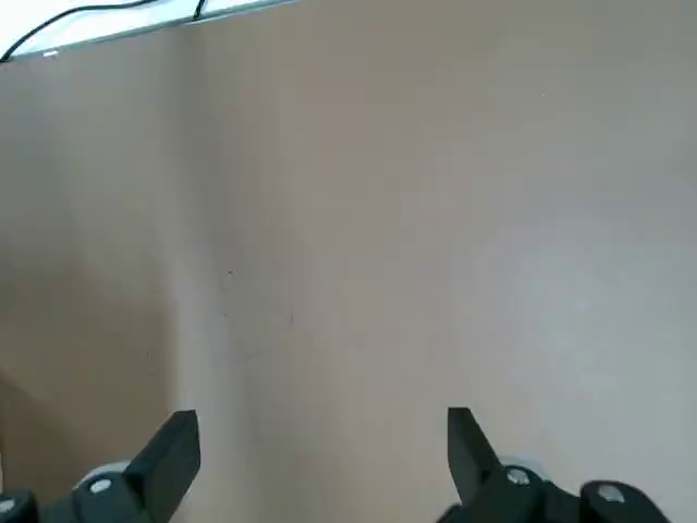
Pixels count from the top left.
In this picture, how far from the camera is pixel (x=570, y=80)?
A) 50 centimeters
B) 14 centimeters
C) 7 centimeters
D) 26 centimeters
A)
In this picture, how far from the camera is pixel (x=290, y=332)?
A) 28 centimeters
B) 14 centimeters
C) 106 centimeters
D) 54 centimeters
D)
In this picture, how far from the camera is pixel (x=322, y=328)?
A) 93 centimeters
B) 54 centimeters
C) 31 centimeters
B)
In this picture, how far from the camera is pixel (x=125, y=508)?
A) 17 centimeters
B) 4 centimeters
C) 9 centimeters
C)
In this picture, how far from the camera is pixel (x=25, y=88)?
A) 145 centimeters
B) 86 centimeters
C) 51 centimeters
D) 30 centimeters
C)
In this picture, how far from the camera is pixel (x=461, y=319)?
A) 34 centimeters
B) 14 centimeters
C) 22 centimeters
D) 53 centimeters
D)
In three-dimensional space, how far apart are pixel (x=25, y=88) and pixel (x=322, y=328)?
A) 66 centimeters
B) 47 centimeters
B)
